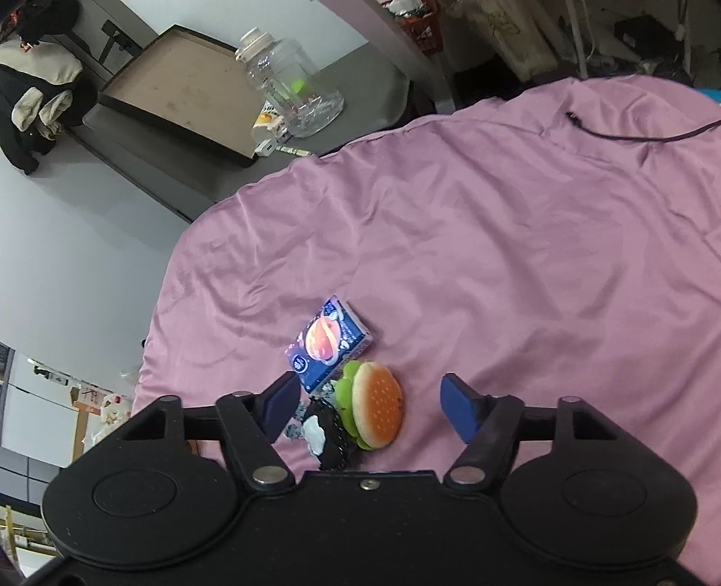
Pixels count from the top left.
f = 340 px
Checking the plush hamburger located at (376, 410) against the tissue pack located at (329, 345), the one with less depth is the plush hamburger.
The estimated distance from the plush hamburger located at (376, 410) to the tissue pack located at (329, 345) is 77 millimeters.
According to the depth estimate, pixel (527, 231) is 235 millimeters from the camera.
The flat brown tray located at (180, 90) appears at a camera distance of 586 millimeters.
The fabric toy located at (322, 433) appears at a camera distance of 213 millimeters.
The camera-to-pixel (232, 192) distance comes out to 641 millimeters.
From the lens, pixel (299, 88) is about 492 millimeters away.
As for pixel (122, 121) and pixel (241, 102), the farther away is pixel (241, 102).
